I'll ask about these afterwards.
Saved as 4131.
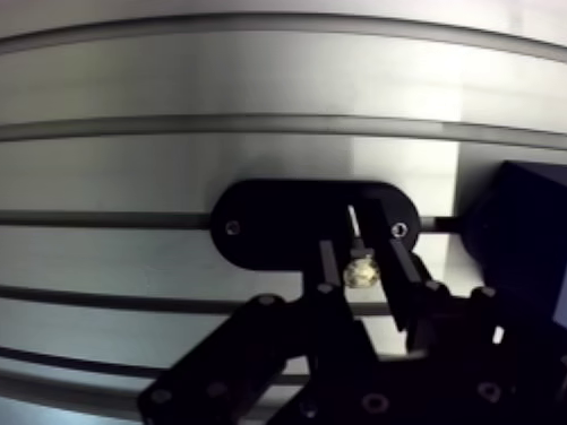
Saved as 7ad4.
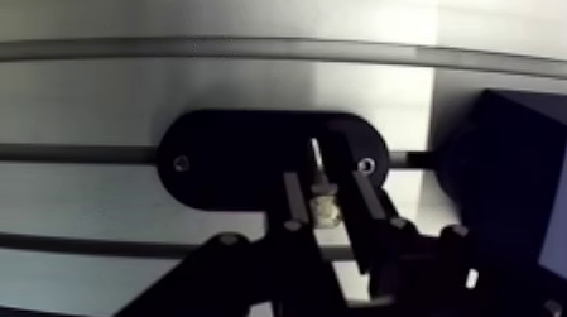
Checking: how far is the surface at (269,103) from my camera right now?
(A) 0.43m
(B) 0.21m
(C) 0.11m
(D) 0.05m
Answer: B
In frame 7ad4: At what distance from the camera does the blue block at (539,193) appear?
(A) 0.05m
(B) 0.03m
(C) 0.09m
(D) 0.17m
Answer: D
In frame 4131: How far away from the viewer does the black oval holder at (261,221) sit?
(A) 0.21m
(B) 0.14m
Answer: A
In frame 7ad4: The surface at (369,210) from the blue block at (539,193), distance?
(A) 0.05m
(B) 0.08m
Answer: B
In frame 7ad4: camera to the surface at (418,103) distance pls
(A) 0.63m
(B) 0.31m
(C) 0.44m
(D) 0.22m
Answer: D
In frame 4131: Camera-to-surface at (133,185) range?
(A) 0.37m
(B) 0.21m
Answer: B
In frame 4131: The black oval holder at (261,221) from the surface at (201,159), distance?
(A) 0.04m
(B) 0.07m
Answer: A
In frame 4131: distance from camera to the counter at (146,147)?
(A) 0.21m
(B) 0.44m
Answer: A
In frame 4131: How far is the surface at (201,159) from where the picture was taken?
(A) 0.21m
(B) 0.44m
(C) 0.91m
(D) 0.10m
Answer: A
